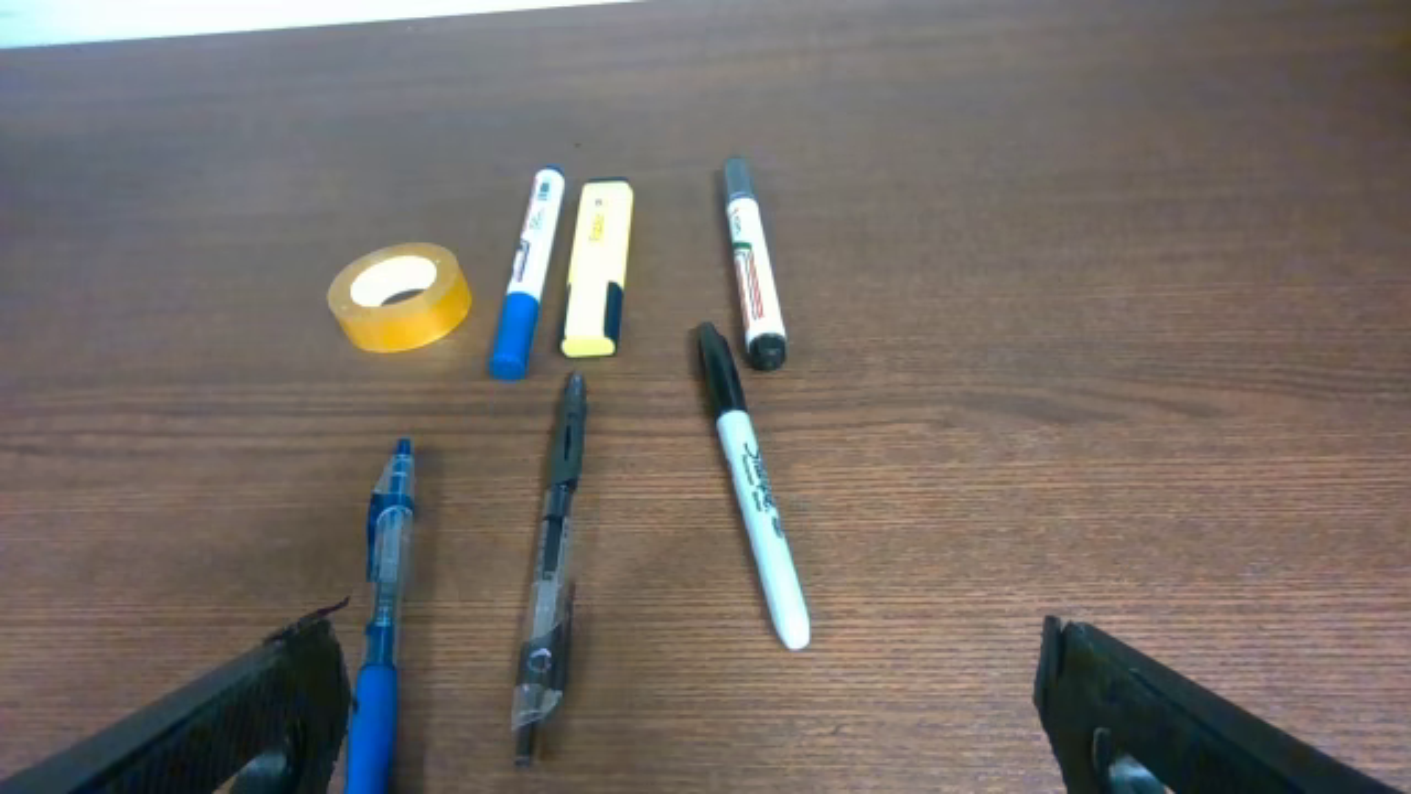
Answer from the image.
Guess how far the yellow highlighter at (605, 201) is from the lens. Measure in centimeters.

34.9 cm

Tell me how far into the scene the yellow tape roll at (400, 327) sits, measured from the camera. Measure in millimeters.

304 mm

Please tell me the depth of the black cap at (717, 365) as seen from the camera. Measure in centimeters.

28.1 cm

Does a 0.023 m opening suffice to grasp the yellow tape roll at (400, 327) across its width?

no

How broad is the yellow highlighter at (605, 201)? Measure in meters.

0.025 m

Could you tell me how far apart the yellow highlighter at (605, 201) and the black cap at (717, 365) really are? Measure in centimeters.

11.9 cm

